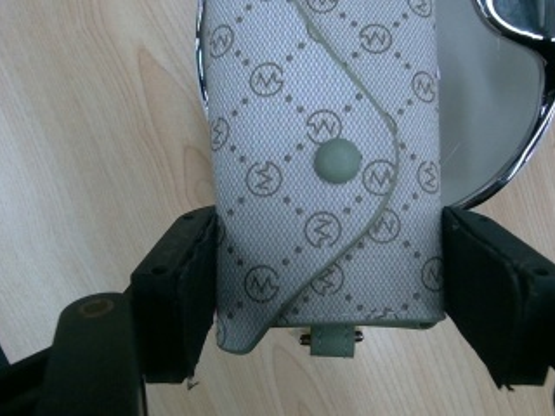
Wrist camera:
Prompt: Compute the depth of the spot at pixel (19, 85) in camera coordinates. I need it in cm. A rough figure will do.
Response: 20 cm

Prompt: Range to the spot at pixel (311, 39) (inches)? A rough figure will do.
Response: 3 in

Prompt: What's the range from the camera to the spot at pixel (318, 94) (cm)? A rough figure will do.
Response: 8 cm

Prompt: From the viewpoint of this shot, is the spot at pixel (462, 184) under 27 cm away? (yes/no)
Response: yes

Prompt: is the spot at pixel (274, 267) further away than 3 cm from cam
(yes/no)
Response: yes

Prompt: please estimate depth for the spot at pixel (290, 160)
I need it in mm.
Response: 82 mm

